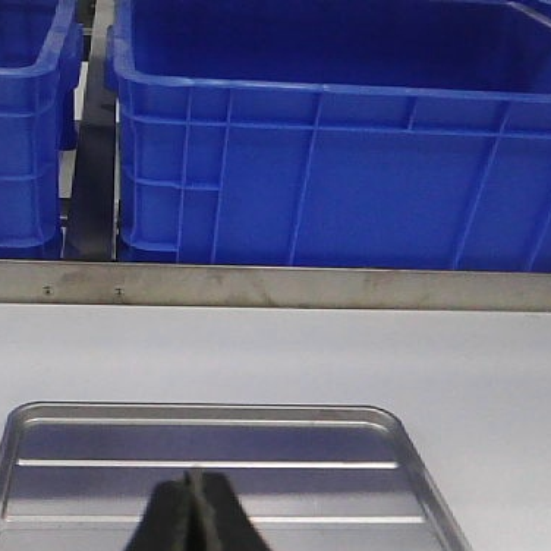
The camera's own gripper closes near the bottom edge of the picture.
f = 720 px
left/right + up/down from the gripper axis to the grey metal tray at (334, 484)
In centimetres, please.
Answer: 8.1 cm to the right, 14.4 cm down
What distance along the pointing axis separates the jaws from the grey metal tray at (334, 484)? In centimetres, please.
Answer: 24.5 cm
